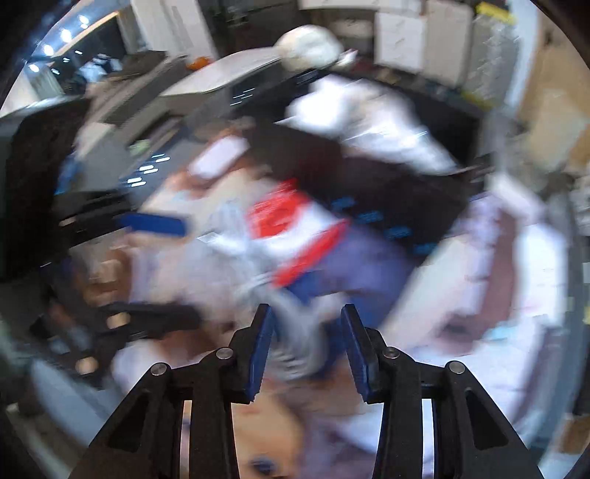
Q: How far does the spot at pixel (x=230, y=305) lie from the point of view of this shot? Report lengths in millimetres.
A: Approximately 149 millimetres.
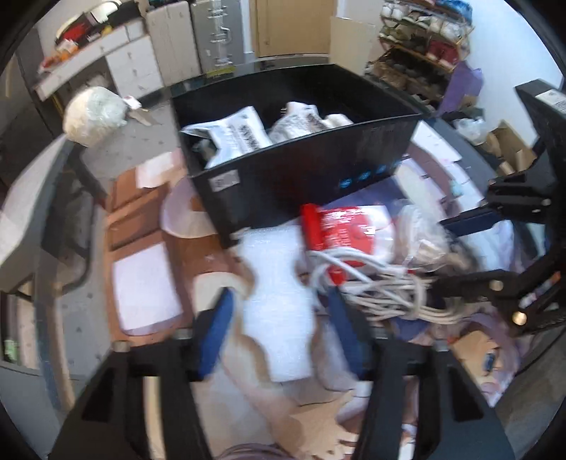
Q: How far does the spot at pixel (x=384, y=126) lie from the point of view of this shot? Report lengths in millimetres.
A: Approximately 119 millimetres.
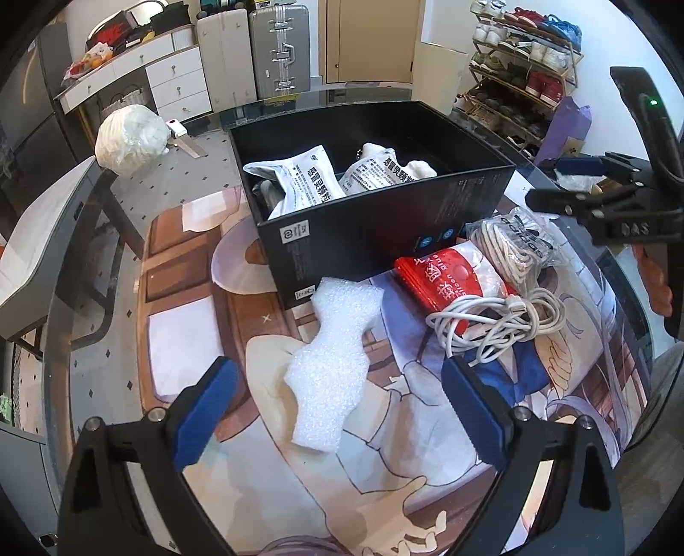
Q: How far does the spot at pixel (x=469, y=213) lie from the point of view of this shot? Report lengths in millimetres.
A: Approximately 159 millimetres.
